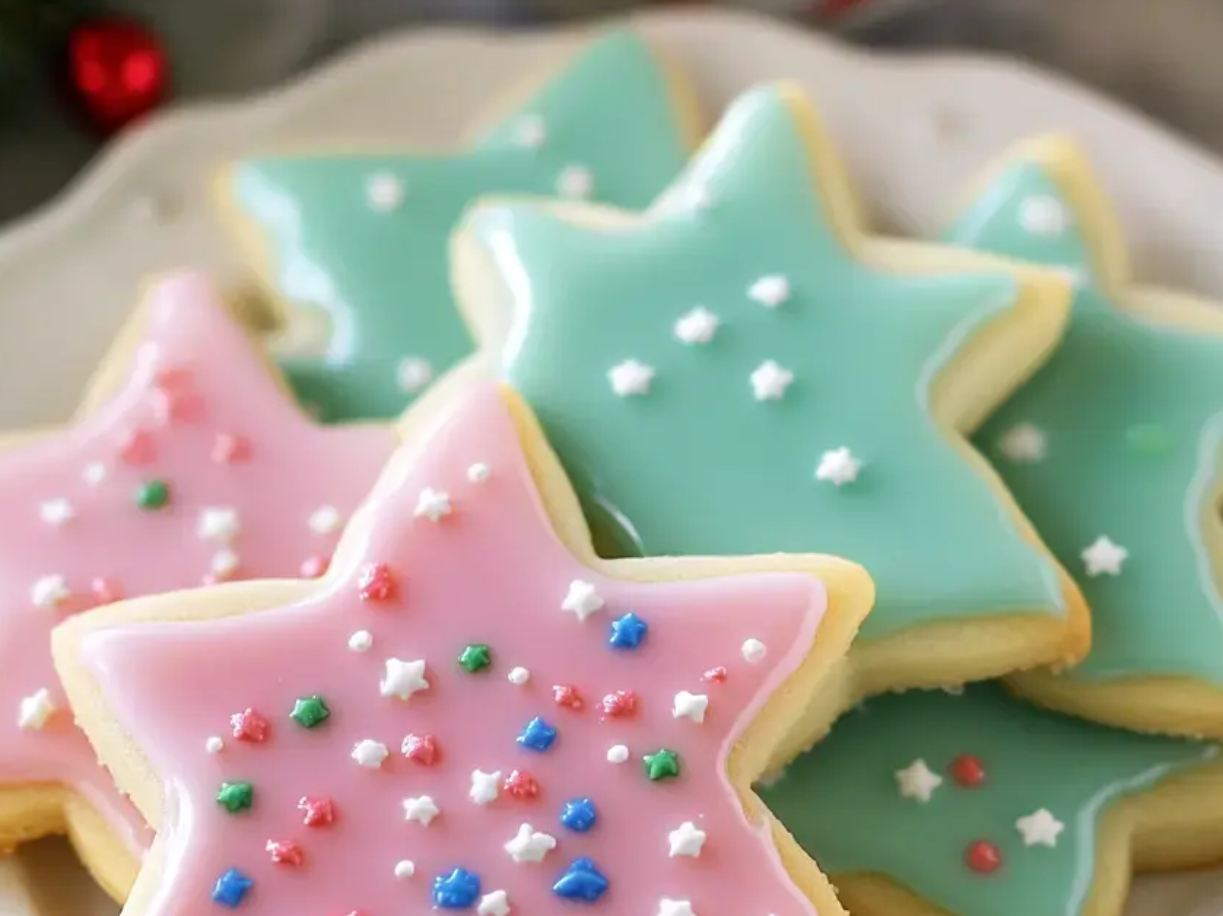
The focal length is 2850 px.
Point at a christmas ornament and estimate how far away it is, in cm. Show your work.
Pixel: (116, 72)
Opposite edges: (105, 19), (127, 123)
Apparent span = √((127 - 105)² + (123 - 19)²) = 106 px
True span ≈ 1.4 cm
Depth = focal length · true span / apparent span = 2850 · 1.4 / 106 = 37.6 cm
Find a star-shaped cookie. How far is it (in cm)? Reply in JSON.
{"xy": [460, 813], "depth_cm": 29.2}
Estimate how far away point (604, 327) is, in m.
0.321
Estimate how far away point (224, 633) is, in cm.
30.0
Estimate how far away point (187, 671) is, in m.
0.298
